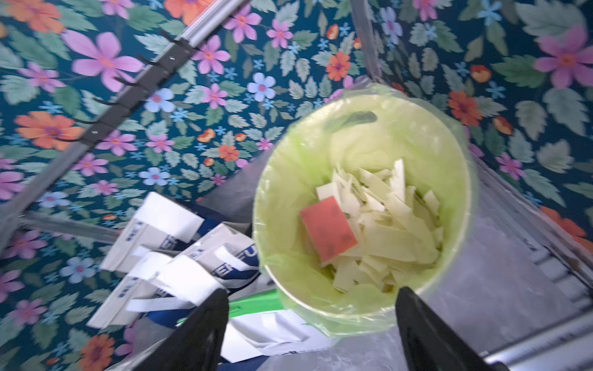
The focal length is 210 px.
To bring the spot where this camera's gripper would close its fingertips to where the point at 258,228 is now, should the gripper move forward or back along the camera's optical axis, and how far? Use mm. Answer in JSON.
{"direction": "forward", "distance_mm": 179}

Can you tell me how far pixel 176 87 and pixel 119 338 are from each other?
851 millimetres

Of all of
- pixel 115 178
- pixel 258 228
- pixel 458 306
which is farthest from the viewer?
pixel 115 178

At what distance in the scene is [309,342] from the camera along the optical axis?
36.2cm

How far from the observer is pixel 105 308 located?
43.7 centimetres

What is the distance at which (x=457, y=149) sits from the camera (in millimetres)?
213

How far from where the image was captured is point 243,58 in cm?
58.1

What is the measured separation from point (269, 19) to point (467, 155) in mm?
551

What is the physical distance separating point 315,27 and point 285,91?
187 millimetres

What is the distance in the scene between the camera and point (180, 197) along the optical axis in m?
0.869

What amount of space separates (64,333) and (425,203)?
42.76 inches

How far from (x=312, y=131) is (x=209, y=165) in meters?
0.621

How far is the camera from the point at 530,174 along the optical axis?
1.265 ft

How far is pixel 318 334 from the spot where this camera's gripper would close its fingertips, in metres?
0.322

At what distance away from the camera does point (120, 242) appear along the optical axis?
501mm

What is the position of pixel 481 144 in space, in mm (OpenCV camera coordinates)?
(392, -75, 464)

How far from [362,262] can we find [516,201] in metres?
0.375

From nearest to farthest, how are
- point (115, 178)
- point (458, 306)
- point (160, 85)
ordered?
point (458, 306), point (160, 85), point (115, 178)

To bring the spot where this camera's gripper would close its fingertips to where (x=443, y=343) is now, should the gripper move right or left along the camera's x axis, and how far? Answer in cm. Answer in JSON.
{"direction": "right", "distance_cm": 4.2}

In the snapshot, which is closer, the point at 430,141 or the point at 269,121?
the point at 430,141

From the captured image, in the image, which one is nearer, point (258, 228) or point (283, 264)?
point (283, 264)

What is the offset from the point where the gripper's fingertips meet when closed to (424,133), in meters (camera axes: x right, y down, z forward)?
(0.147, -0.106, 0.164)

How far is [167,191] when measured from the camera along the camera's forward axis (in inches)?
32.48

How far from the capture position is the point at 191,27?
472mm

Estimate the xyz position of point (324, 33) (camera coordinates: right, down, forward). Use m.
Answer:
(0.053, -0.392, 0.595)

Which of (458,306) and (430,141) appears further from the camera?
(458,306)

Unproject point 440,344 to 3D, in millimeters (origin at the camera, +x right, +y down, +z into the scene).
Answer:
(42, 48, 65)
